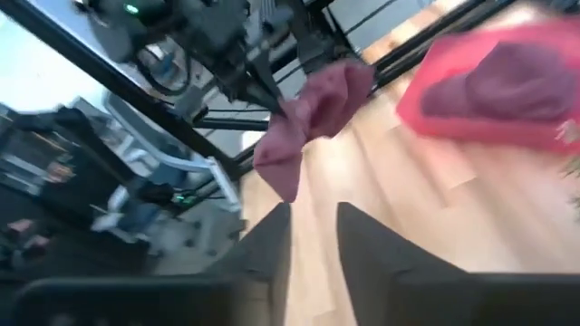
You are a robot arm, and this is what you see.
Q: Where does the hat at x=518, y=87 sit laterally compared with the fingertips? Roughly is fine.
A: About 29 cm to the right, I think.
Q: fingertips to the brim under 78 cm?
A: yes
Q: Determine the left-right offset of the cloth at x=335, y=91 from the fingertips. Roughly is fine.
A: Approximately 4 cm to the right.
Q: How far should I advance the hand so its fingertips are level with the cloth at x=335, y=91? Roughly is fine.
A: Around 23 cm forward.
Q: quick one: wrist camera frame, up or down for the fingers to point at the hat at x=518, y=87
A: Move up in the image.
